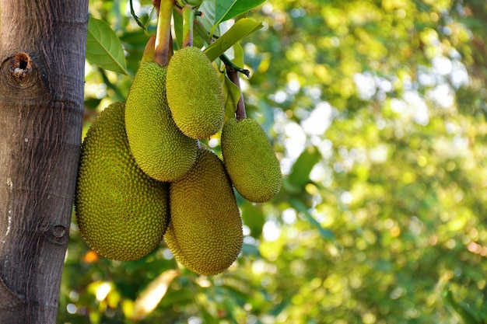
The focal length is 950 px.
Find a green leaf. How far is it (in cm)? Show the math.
Location: (104, 47)
Opposite edges: (89, 17), (125, 74)
Apparent size = √((125 − 89)² + (74 − 17)²) = 67 px
True size ≈ 14.7 cm
Depth = focal length × true size / apparent size = 950 × 14.7 / 67 = 208.4 cm
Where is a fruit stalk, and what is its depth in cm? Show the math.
Location: (237, 83)
Opposite edges: (230, 65), (243, 118)
Apparent size = √((243 − 230)² + (118 − 65)²) = 55 px
True size ≈ 11.7 cm
Depth = focal length × true size / apparent size = 950 × 11.7 / 55 = 202.1 cm
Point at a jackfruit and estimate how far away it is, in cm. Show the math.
Location: (117, 193)
Opposite edges: (99, 115), (132, 259)
Apparent size = √((132 − 99)² + (259 − 115)²) = 148 px
True size ≈ 28.8 cm
Depth = focal length × true size / apparent size = 950 × 28.8 / 148 = 184.9 cm
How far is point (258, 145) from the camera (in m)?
1.92
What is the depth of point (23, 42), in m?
1.72
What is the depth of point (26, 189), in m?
1.69
